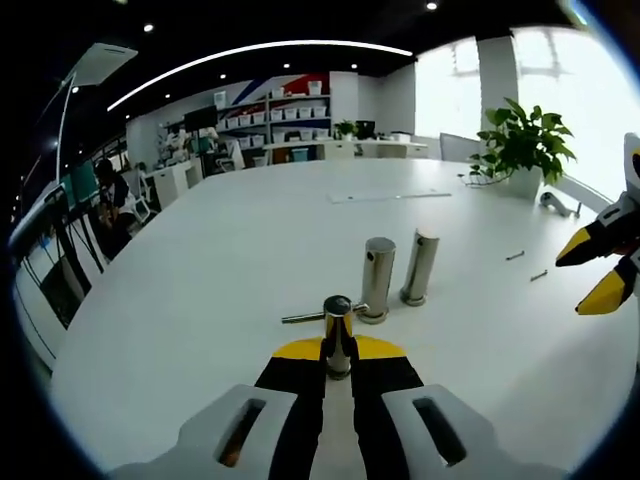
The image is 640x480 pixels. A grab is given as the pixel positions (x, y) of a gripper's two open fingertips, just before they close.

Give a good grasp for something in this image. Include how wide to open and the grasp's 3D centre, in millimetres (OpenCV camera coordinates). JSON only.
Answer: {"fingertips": [[293, 361], [308, 305]], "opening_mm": 52, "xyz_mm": [-22, 61, 141]}

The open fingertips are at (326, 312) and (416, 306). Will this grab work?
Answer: No

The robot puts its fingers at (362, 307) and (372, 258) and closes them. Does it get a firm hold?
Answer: Yes

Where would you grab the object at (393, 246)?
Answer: [[348, 290], [402, 273]]

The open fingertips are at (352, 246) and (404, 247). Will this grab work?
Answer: No

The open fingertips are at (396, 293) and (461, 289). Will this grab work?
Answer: No

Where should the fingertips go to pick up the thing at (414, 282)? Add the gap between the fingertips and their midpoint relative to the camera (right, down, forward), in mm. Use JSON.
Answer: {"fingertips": [[409, 247], [435, 290]], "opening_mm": 58, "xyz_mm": [70, 17, 157]}

